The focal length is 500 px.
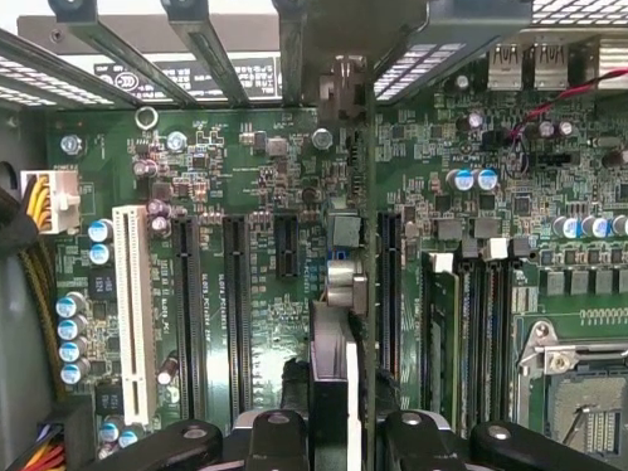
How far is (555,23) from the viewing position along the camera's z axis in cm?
16.2

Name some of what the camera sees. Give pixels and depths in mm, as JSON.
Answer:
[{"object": "gpu", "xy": [330, 399], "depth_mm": 114}]

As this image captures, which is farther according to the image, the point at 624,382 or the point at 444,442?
the point at 624,382

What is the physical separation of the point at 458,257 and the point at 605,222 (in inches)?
2.50

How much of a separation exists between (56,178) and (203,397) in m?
0.104

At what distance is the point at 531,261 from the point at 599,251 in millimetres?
30

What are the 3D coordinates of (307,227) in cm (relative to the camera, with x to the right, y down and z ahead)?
(-0.3, -0.3, 20.2)

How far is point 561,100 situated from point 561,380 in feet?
0.389

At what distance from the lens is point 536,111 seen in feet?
0.661

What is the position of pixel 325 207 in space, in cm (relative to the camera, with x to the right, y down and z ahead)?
(0.5, -1.2, 20.2)

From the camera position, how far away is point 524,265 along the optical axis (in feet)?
0.687

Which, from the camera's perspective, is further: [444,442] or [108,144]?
[108,144]

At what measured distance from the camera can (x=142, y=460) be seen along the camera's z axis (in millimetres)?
89

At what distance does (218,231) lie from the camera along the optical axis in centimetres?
20.1

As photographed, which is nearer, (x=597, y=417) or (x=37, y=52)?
(x=37, y=52)

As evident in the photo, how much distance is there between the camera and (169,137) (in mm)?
194

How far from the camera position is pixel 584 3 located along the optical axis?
13.9cm

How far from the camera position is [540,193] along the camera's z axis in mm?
206
